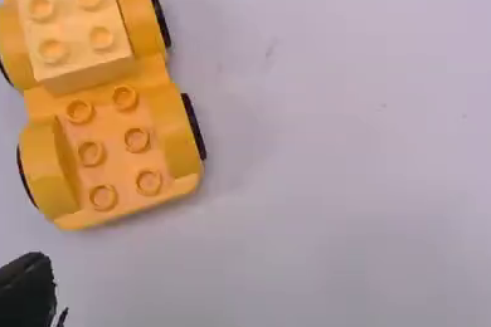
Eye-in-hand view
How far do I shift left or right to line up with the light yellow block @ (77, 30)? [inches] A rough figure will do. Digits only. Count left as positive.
3

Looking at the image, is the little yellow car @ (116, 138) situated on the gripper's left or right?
left

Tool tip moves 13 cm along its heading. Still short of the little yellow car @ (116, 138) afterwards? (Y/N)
N.

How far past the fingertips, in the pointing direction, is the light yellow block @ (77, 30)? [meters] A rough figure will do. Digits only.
0.09

